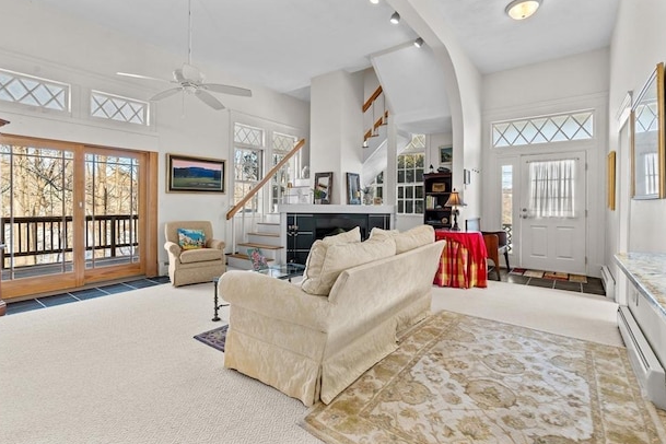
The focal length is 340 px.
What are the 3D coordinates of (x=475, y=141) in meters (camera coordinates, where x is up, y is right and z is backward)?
(1.37, 2.42, -5.80)

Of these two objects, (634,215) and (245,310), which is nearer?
(245,310)

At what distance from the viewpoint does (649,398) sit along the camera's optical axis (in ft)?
6.59

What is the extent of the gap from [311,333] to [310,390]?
315mm

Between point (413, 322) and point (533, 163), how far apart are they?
4.27 m

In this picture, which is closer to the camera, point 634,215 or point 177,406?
point 177,406

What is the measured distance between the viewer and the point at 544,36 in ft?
16.0

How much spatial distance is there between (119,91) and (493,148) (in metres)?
6.14

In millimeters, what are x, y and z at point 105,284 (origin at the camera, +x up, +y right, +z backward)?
(-888, -3226, -4796)

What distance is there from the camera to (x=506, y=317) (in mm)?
3466

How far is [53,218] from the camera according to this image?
14.5 feet

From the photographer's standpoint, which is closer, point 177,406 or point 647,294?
point 647,294

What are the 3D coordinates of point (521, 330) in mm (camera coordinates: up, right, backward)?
(-972, 1681, -3080)

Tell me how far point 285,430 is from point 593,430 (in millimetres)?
1545

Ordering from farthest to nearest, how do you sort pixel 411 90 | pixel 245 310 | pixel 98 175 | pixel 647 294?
pixel 411 90 > pixel 98 175 > pixel 245 310 > pixel 647 294

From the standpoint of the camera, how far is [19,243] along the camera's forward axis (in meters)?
4.17

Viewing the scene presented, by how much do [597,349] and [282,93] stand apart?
6810 millimetres

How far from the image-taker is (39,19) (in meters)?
4.12

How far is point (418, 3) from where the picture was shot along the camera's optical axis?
3774 millimetres

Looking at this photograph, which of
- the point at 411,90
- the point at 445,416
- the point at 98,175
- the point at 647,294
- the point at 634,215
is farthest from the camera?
the point at 411,90

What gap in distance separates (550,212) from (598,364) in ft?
13.0

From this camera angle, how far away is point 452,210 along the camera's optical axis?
17.1ft

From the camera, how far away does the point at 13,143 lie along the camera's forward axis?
4.03 metres
